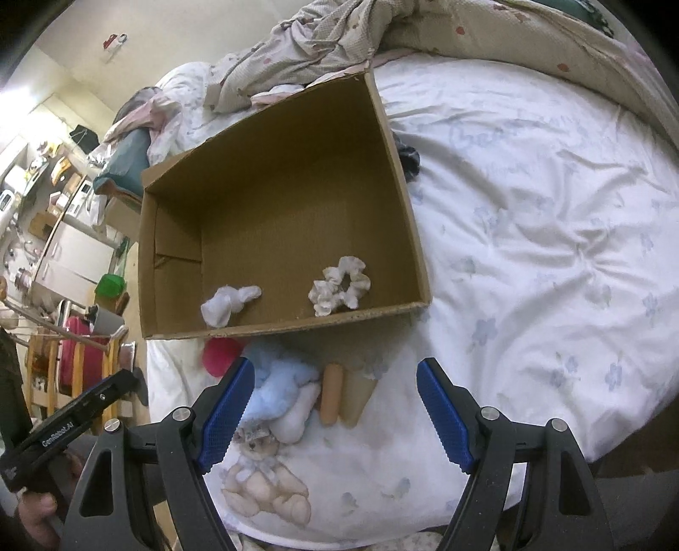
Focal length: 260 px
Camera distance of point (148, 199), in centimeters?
approximately 24.5 cm
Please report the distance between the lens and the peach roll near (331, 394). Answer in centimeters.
approximately 20.0 cm
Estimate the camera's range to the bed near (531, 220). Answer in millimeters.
approximately 195 mm
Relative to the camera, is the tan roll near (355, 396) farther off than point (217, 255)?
no
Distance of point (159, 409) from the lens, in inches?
approximately 11.9 in
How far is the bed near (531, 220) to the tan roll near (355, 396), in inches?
approximately 9.1 in
